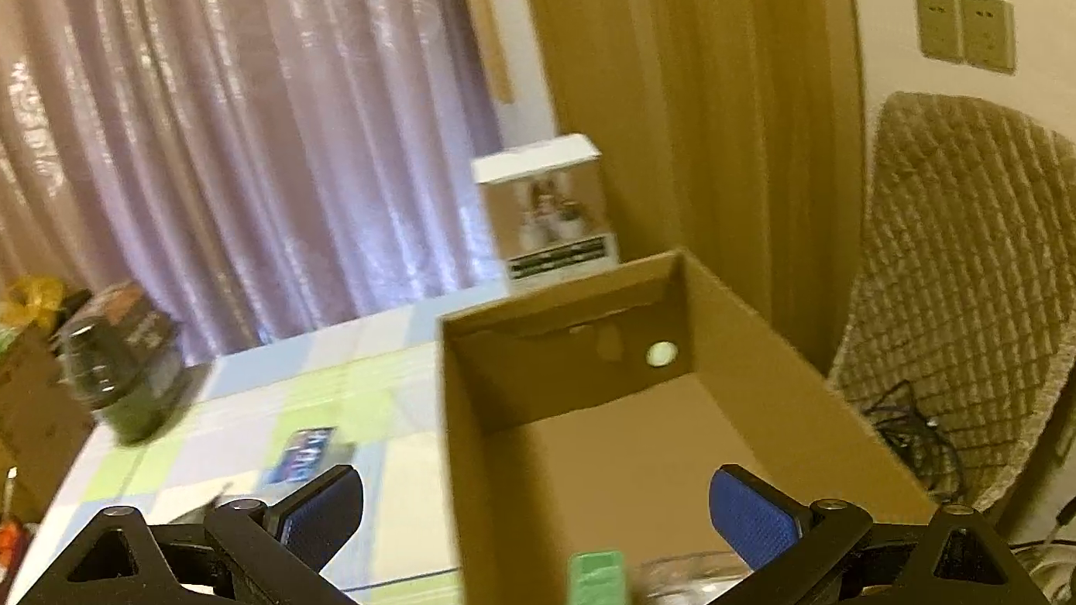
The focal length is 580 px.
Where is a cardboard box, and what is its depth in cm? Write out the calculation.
Location: (542, 195)
Endpoints: (491, 226), (603, 197)
Apparent size = √((603 − 491)² + (226 − 197)²) = 116 px
Actual size ≈ 12.2 cm
Depth = focal length × actual size / apparent size = 580 × 12.2 / 116 = 61.0 cm
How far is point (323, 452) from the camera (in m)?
0.504
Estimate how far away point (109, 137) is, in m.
1.241
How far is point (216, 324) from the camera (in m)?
1.556
